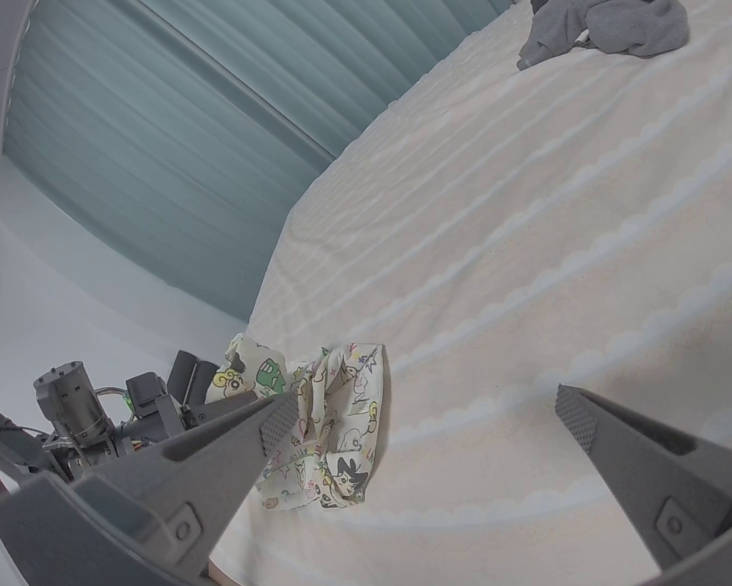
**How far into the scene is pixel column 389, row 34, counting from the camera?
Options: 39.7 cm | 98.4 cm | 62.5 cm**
98.4 cm

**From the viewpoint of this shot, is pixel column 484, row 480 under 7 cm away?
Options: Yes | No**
No

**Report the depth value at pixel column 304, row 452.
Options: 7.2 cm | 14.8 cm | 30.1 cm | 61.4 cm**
30.1 cm

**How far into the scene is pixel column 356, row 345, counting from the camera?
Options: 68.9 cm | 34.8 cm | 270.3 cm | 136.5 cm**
34.8 cm

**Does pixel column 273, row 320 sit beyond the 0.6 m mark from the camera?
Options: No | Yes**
Yes

